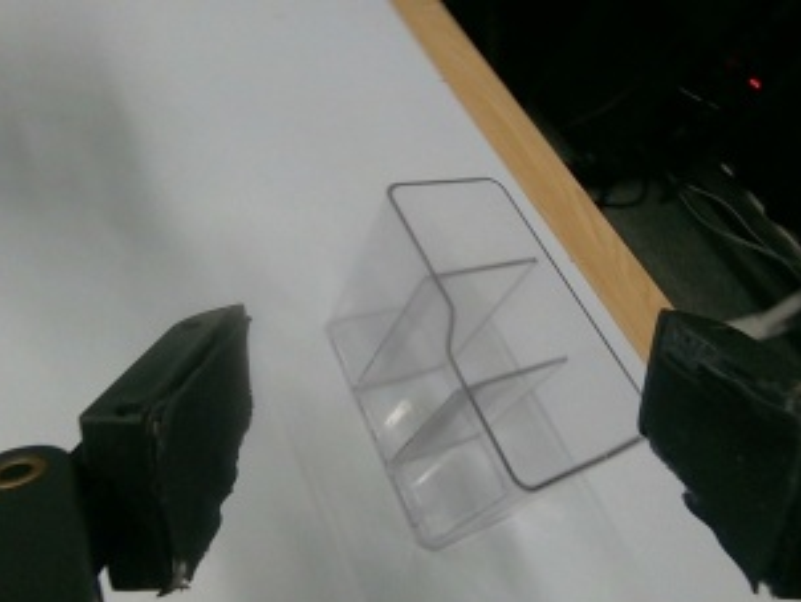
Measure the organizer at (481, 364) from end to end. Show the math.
Actual size ≈ 12.5 cm
Endpoints: (383, 212), (540, 486)
Apparent size = √((540 - 383)² + (486 - 212)²) = 316 px
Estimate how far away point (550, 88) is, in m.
1.495
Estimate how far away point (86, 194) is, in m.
0.302
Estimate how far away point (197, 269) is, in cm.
30.1
